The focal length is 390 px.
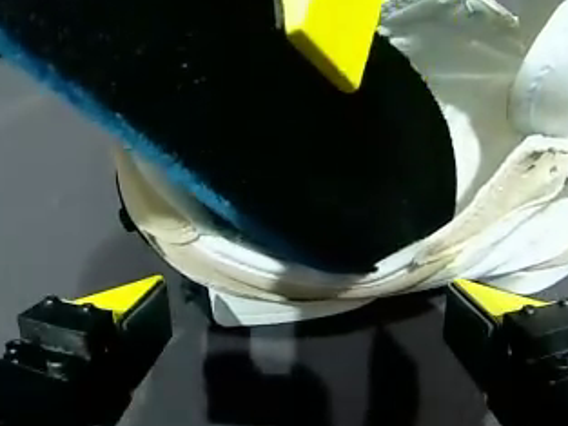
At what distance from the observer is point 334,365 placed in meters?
0.174

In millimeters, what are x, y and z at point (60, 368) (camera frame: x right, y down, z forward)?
(-44, 32, 62)

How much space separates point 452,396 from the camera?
161 mm

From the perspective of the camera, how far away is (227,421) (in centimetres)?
16.9

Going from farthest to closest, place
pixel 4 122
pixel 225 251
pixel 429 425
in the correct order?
pixel 4 122 → pixel 429 425 → pixel 225 251

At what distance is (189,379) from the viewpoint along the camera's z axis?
177mm

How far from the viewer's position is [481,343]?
0.290 ft

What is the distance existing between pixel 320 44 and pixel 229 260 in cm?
7.0

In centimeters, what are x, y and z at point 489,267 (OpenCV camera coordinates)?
(7.5, 2.3, 12.7)

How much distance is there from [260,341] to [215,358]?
0.025m

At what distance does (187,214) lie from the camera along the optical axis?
0.101 metres

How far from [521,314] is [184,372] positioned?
15.7 cm

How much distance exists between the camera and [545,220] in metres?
0.124

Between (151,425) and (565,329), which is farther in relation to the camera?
(151,425)

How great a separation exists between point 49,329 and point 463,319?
0.349 ft

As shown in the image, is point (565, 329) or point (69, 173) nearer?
point (565, 329)

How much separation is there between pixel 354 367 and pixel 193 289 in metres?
0.089

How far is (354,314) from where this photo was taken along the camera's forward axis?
18.1cm

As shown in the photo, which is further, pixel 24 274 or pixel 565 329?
pixel 24 274

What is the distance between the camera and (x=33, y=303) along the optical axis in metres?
0.197

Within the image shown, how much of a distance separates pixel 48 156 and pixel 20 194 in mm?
34

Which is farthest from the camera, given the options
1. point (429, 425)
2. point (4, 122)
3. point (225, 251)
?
point (4, 122)

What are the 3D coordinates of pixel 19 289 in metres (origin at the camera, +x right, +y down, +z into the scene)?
(-0.169, 0.056, 0.200)
